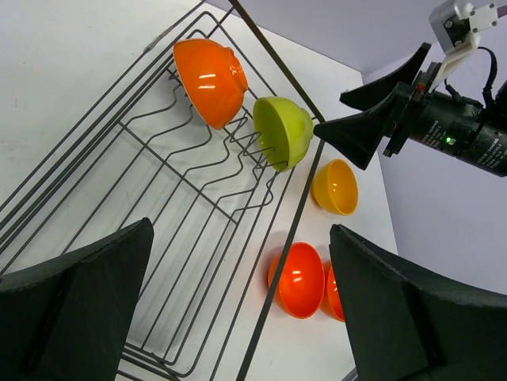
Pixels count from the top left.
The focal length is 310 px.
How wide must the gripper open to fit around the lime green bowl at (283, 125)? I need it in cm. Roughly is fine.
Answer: I'd put it at 8 cm.
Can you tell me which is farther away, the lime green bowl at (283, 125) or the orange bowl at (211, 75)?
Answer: My answer is the lime green bowl.
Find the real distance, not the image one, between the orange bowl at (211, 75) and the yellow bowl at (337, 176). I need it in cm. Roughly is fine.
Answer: Approximately 38 cm.
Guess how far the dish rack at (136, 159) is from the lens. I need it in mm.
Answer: About 380 mm.
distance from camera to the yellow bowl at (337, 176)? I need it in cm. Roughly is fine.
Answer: 64 cm.
